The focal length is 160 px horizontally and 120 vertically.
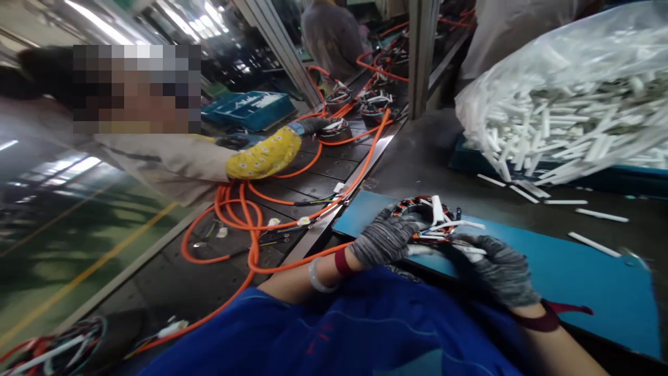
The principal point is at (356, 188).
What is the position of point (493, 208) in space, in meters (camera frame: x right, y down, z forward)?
(0.296, 0.058, 0.354)

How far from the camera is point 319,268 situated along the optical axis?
281 millimetres

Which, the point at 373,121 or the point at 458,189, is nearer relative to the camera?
the point at 458,189

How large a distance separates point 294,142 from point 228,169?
0.216m

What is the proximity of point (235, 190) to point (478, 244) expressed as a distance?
2.545 ft

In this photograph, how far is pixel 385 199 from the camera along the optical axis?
42.6cm

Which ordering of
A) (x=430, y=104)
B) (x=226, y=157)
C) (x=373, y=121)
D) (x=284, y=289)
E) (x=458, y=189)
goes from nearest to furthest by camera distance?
(x=284, y=289)
(x=458, y=189)
(x=226, y=157)
(x=373, y=121)
(x=430, y=104)

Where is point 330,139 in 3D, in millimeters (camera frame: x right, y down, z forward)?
(-94, -232, 579)

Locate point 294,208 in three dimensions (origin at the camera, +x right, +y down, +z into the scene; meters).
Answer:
(-0.191, 0.081, 0.493)

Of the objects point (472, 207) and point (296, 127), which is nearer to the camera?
point (472, 207)

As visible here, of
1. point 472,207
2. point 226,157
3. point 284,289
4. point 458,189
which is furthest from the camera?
point 226,157

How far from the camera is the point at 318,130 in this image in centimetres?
54.1

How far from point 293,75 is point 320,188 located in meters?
0.693

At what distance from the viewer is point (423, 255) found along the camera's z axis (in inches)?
12.83

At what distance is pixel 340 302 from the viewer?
247mm

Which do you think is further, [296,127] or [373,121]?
[373,121]

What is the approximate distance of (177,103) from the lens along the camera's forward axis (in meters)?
0.552

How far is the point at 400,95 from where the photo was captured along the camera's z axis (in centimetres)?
68.4

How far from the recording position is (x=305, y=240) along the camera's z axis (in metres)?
0.420

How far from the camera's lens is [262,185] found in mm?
590

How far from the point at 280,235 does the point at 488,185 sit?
1.861 feet

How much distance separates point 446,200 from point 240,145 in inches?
34.56

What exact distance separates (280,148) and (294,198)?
8.17 inches
